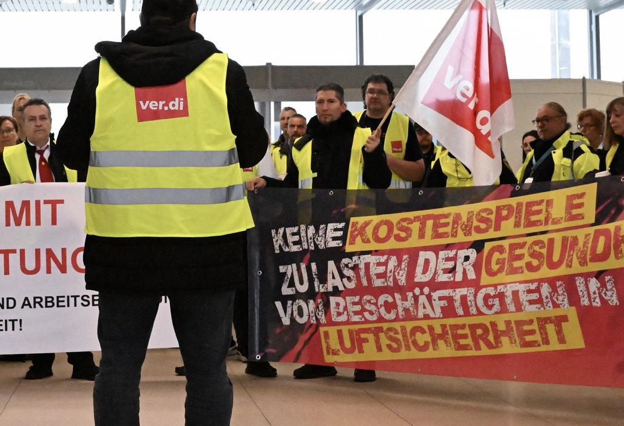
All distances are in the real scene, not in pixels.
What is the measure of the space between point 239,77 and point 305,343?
2613mm

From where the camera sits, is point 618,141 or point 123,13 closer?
point 618,141

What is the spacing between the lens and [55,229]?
212 inches

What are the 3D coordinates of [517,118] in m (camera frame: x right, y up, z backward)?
(2.62, 1.20, -12.76)

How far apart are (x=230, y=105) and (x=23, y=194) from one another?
2892 mm

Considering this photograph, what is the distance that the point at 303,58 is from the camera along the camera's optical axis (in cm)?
1535

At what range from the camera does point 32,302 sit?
211 inches

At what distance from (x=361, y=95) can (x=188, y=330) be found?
11.2 m

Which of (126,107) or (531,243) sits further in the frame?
(531,243)

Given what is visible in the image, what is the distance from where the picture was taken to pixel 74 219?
5.41 meters

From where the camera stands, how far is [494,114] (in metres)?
4.96

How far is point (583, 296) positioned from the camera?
4.41m

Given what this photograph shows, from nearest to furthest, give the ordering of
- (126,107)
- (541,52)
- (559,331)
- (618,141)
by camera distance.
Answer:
(126,107) → (559,331) → (618,141) → (541,52)

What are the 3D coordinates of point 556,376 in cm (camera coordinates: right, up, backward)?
(110, -74, -446)

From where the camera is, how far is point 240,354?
6325 mm

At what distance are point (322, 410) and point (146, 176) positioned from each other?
2061 millimetres

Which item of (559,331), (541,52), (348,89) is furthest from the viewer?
(541,52)

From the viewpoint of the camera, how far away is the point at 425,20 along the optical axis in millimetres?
15967

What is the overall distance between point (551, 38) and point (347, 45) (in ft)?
11.0

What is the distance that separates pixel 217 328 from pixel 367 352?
2.32 meters

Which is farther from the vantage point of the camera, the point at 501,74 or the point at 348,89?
the point at 348,89

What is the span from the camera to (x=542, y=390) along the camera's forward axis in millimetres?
5033

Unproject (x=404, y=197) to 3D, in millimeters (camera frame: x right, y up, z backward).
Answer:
(464, 77, -5010)
